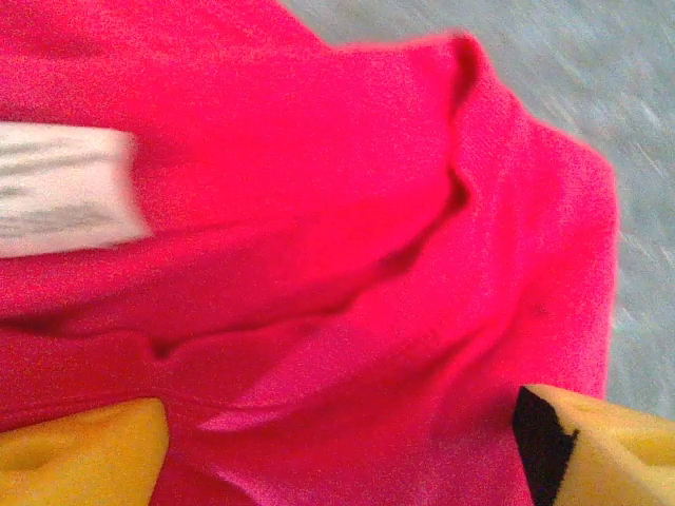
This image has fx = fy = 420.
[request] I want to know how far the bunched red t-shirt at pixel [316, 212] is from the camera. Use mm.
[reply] 109 mm.
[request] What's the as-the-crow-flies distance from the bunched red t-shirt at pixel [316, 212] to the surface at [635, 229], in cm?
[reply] 16 cm.
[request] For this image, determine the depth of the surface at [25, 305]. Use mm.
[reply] 89 mm.
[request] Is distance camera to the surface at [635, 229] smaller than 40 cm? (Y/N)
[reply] Y.
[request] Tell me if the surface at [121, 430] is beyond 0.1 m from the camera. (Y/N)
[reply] N.
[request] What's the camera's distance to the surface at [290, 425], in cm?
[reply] 10 cm.
